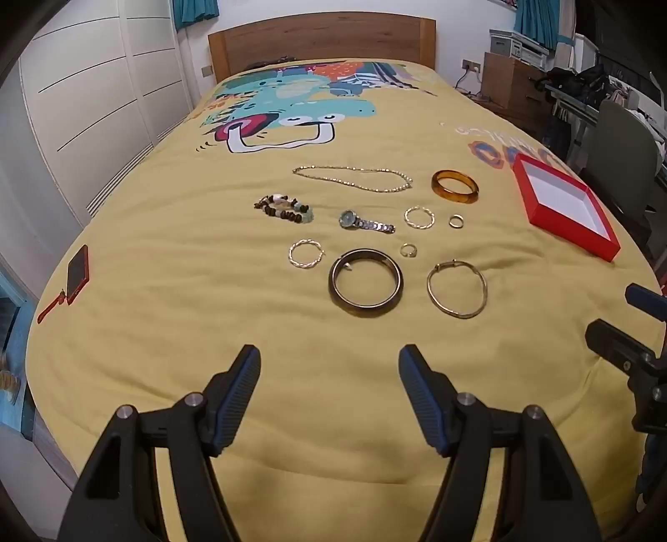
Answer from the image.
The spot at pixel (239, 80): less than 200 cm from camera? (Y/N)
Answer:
Y
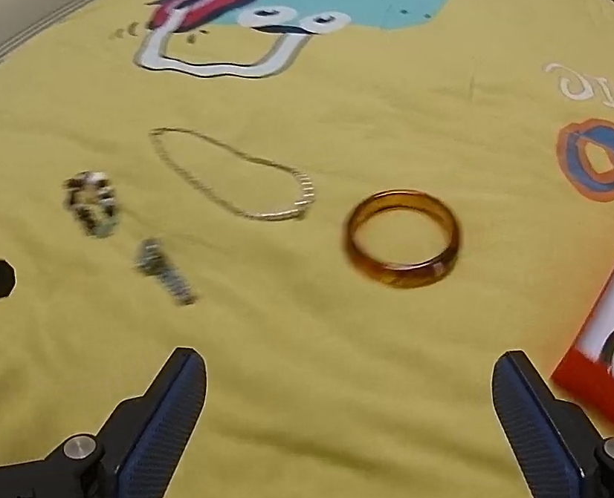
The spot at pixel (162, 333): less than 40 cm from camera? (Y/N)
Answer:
Y
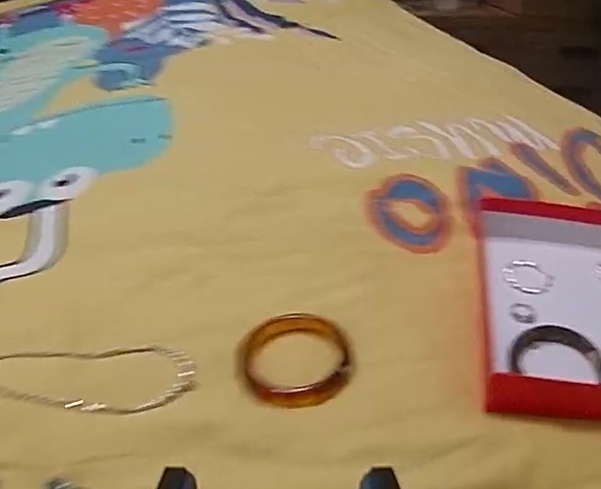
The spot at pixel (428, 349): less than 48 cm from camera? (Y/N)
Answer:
Y
